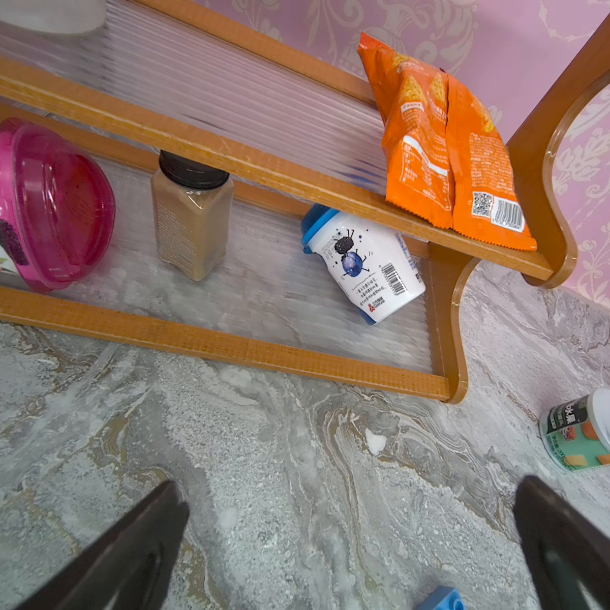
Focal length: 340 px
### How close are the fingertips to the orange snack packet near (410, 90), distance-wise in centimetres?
Around 21.4 centimeters.

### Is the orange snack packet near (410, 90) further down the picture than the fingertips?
No.

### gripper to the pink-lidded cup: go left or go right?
Left.

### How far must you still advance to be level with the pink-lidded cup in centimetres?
Around 13.0 centimeters.

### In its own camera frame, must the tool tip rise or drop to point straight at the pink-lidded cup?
Up.

